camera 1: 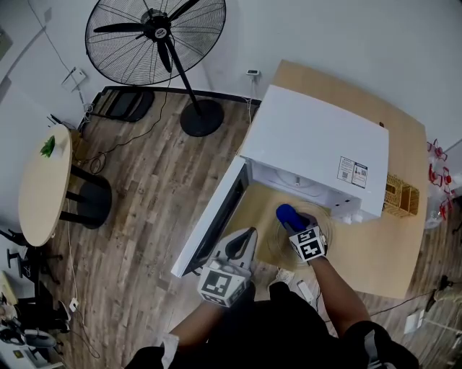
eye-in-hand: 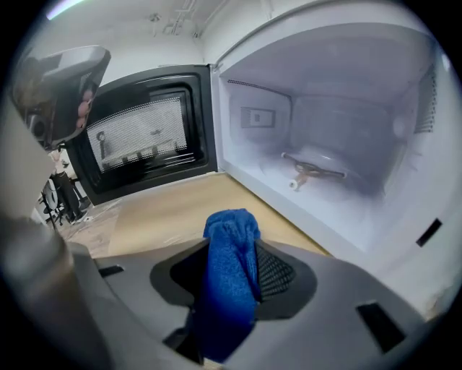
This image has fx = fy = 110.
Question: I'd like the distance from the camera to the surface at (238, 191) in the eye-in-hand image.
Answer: 21.7 centimetres

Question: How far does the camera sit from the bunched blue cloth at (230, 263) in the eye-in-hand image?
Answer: 7.8 centimetres

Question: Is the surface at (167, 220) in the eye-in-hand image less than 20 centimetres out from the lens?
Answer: Yes

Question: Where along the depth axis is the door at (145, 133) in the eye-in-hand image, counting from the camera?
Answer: 17.4 centimetres

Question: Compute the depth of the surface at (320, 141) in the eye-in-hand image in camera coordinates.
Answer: 26.6 centimetres

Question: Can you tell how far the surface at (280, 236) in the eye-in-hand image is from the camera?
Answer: 12.8 centimetres

